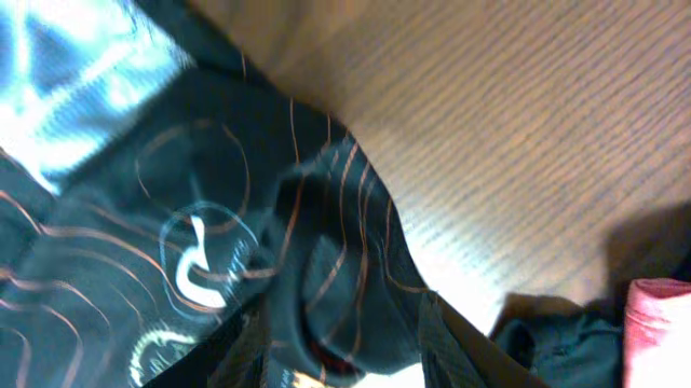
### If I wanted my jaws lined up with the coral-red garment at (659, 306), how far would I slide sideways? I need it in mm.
Relative to the jaws, the side-to-side position of the coral-red garment is 131 mm to the right.

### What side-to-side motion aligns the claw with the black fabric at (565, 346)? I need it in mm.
The off-center distance of the black fabric at (565, 346) from the gripper centerline is 105 mm to the right.

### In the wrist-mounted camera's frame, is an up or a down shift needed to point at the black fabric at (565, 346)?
To be aimed dead at the black fabric at (565, 346), I should move in my camera view down.

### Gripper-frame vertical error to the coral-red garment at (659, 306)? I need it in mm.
The up/down offset of the coral-red garment at (659, 306) from the tool axis, in the end effector's frame, is 32 mm down.

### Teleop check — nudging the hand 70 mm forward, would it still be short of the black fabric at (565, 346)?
No

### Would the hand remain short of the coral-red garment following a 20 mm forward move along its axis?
Yes

